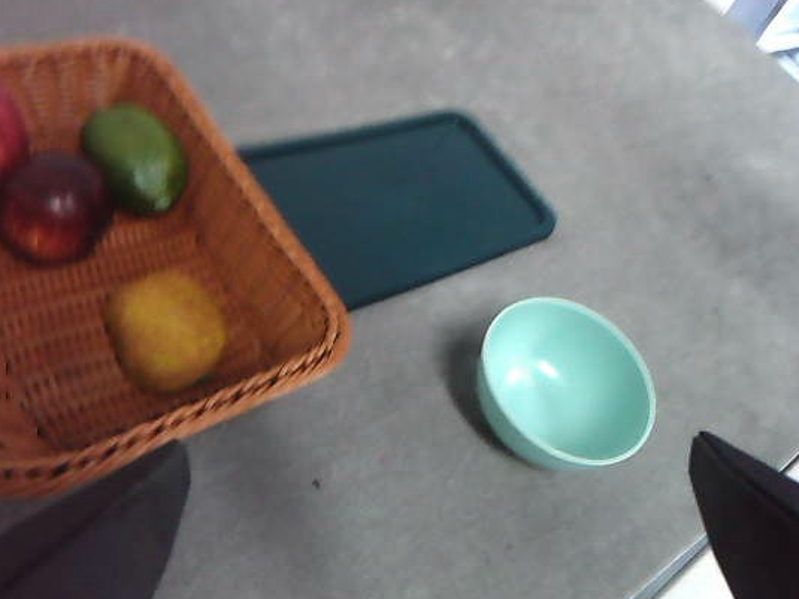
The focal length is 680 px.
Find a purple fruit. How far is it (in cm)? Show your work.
Pixel: (53, 206)
Edge pixels: (19, 255), (88, 163)
Size in the image = √((88 - 19)² + (255 - 163)²) = 115 px
Actual size ≈ 6.4 cm
Distance from the camera = focal length · actual size / size in the image = 680 · 6.4 / 115 = 37.8 cm
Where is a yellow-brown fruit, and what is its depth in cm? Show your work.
Pixel: (163, 329)
Edge pixels: (142, 279), (194, 383)
Size in the image = √((194 - 142)² + (383 - 279)²) = 116 px
Actual size ≈ 6.4 cm
Distance from the camera = focal length · actual size / size in the image = 680 · 6.4 / 116 = 37.5 cm
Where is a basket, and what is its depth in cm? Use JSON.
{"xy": [275, 256], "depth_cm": 41.1}
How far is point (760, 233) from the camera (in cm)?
70.2
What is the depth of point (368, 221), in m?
0.525
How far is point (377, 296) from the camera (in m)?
0.485
